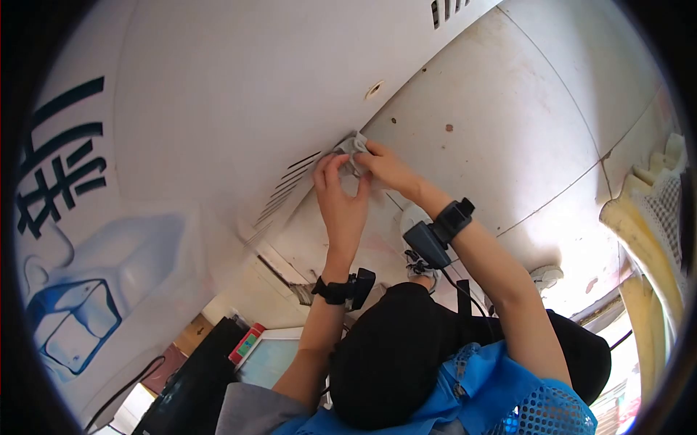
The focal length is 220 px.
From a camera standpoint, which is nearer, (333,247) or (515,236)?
(333,247)

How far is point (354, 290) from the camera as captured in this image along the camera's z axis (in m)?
0.36

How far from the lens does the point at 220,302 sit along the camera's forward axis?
1.45 metres

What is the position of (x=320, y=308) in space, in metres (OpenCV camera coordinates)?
(-0.053, 0.132, 0.330)

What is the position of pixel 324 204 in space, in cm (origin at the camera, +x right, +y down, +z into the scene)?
(-4.6, -3.1, 34.1)

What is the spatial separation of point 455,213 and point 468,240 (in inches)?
1.55

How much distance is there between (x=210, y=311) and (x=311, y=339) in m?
1.98

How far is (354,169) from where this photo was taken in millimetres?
373

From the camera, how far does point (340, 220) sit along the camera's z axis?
1.068 ft

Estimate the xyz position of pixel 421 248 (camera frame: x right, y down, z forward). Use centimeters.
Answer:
(9.0, 3.2, 28.9)

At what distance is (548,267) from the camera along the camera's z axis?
0.41 m

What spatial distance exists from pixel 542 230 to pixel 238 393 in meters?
0.65

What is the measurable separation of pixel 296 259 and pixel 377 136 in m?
0.54

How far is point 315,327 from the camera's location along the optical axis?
31.5 centimetres

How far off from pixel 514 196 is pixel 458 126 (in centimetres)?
19.8

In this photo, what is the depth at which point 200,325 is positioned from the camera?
89.38 inches

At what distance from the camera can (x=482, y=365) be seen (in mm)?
179

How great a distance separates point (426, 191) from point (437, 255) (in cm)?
8.5

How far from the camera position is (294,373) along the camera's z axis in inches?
10.00
